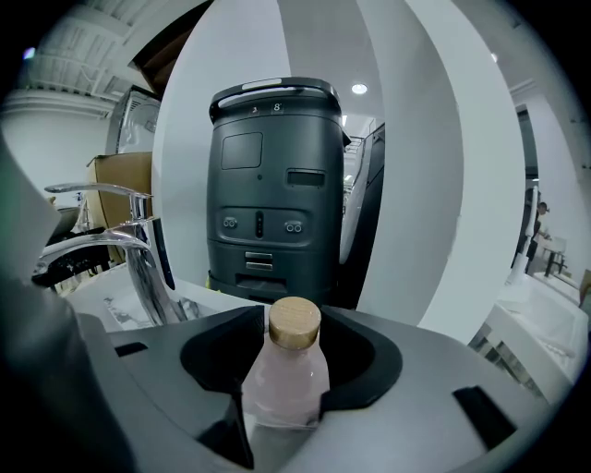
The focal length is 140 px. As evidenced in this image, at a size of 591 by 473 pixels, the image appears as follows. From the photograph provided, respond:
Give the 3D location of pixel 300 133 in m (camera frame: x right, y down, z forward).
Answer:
(0.023, -0.334, 0.388)

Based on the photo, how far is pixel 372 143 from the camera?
56.2 cm

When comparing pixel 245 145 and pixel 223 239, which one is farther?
pixel 223 239

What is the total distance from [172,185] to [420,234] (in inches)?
31.57

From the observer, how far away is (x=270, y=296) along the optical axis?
531 mm

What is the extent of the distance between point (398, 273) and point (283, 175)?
15.81 inches

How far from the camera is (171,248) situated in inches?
20.08

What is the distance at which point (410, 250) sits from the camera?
186mm

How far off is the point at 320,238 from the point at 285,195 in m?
0.186

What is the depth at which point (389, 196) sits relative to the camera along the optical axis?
0.899 feet

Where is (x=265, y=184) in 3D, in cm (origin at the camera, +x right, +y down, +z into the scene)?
(-9.1, -17.4, 43.4)

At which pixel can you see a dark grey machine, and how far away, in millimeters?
[275, 176], 425 millimeters

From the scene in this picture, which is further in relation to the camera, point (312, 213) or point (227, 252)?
point (227, 252)

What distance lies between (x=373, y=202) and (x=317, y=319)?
0.628 m

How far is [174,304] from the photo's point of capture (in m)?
0.163

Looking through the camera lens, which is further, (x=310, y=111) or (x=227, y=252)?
(x=227, y=252)

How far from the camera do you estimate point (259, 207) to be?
0.454 meters

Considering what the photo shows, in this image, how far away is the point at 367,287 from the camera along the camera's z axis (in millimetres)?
342
